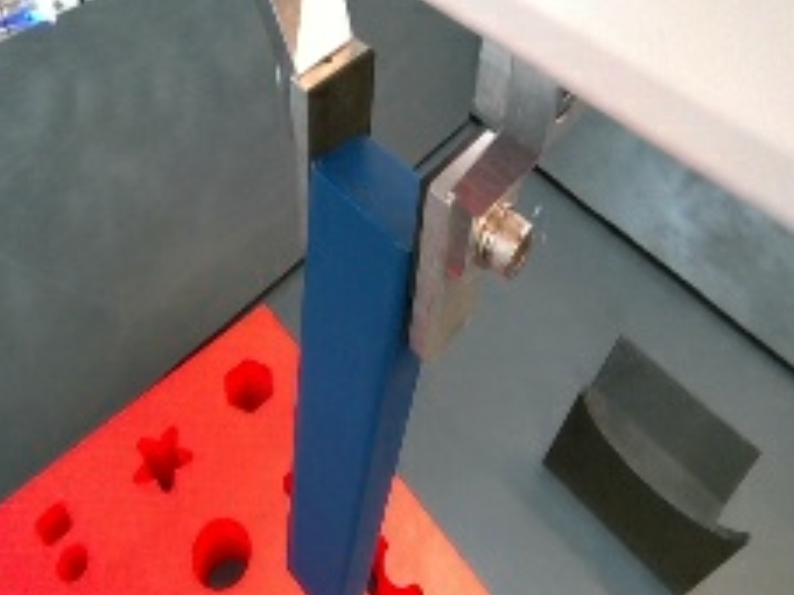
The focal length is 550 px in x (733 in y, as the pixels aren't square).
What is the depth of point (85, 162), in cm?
39.6
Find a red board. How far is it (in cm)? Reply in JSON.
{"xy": [85, 561], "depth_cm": 34.4}
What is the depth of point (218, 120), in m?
0.456
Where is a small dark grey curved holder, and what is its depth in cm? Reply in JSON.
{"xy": [652, 456], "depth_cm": 44.3}
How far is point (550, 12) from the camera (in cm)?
7.0
